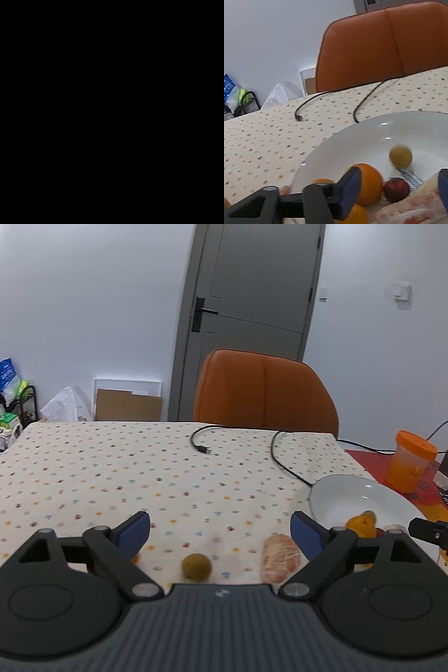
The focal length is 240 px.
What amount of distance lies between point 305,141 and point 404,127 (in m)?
0.169

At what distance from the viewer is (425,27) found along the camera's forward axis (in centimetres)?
60.4

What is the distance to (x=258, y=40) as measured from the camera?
5.813 feet

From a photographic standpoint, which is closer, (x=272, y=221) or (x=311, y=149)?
(x=272, y=221)

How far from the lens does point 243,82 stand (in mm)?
1957

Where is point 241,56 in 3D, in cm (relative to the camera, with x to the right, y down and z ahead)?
(-78.4, -43.4, 185.9)

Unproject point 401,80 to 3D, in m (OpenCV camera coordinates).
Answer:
(0.132, -0.065, 0.483)

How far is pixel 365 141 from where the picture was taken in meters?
0.292

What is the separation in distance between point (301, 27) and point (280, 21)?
0.173 m

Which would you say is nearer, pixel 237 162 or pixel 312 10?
pixel 237 162

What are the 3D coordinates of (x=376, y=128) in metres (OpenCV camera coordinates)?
(0.049, 0.020, 0.297)

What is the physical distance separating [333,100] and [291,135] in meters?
0.126

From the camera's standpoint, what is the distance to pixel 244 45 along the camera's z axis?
5.960 ft

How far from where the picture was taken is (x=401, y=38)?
63.2 cm

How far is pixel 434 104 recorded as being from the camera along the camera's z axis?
0.371 metres

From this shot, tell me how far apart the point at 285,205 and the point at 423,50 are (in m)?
0.619

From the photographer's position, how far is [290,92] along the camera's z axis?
68.76 inches

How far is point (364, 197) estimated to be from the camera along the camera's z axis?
0.209 metres

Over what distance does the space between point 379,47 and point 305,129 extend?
0.331 m

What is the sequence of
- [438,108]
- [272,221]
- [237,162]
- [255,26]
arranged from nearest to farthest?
[272,221]
[438,108]
[237,162]
[255,26]

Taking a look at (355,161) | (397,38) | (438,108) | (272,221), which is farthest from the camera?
(397,38)

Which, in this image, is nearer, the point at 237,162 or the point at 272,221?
the point at 272,221

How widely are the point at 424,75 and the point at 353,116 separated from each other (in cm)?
18.7
